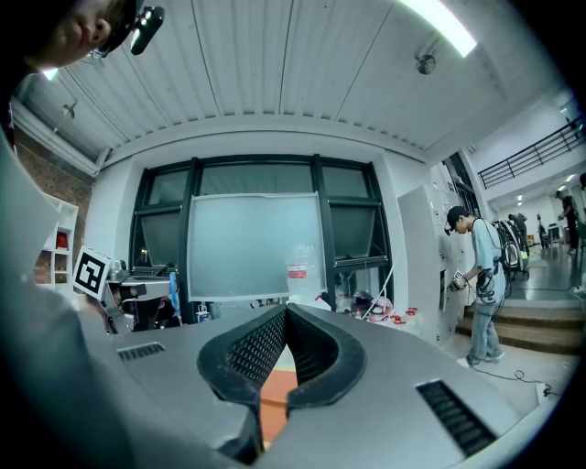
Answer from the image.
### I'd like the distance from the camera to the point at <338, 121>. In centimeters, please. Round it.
Close to 144 cm.

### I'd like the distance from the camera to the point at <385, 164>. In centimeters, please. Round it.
Close to 157 cm.

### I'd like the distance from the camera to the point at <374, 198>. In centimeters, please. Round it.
Close to 174 cm.

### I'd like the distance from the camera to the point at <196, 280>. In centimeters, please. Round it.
Close to 134 cm.

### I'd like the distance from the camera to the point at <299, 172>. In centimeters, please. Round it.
Close to 182 cm.

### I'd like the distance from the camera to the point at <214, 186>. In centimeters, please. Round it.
Close to 162 cm.

